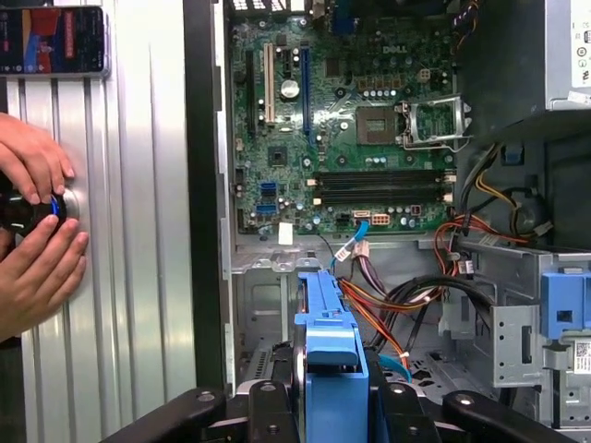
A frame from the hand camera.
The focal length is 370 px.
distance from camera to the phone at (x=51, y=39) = 16.4 inches.
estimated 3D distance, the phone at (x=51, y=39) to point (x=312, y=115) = 12.4 inches.
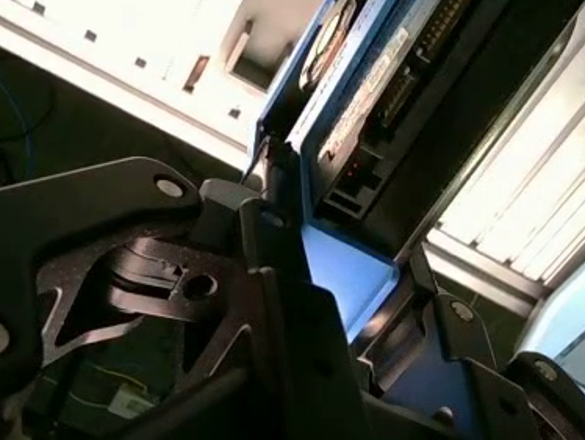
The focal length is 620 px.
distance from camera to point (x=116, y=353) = 63.0 inches.
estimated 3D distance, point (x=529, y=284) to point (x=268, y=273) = 20.7 inches.
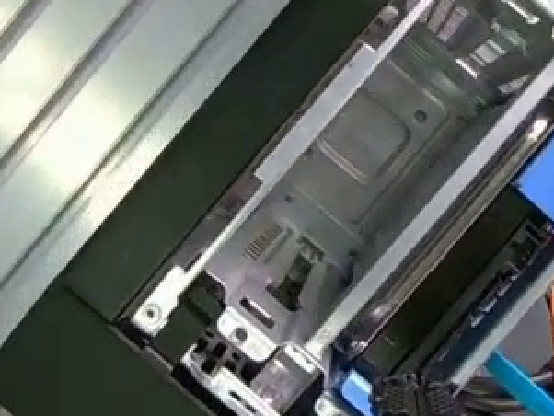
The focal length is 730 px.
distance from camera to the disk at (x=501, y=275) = 7.9 inches.
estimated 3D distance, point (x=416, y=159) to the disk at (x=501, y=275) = 6.0 inches.
